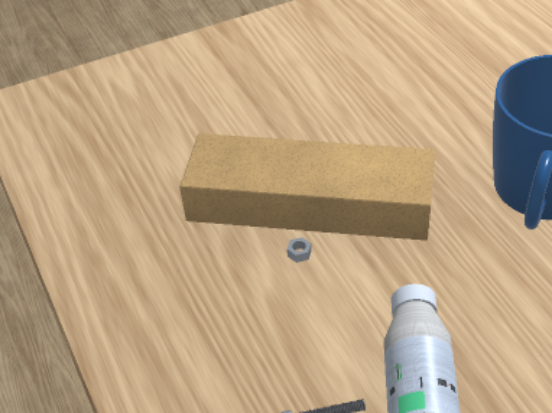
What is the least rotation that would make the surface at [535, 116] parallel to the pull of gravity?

7 degrees

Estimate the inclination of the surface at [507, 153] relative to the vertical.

5 degrees

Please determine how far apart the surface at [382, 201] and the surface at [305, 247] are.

6.5 cm

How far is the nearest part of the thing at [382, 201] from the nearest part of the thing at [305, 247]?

1.4 cm

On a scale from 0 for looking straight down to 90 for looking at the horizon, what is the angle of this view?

46 degrees

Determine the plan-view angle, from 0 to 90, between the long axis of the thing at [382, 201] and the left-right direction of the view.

10 degrees

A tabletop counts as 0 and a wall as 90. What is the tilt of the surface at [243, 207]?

90 degrees

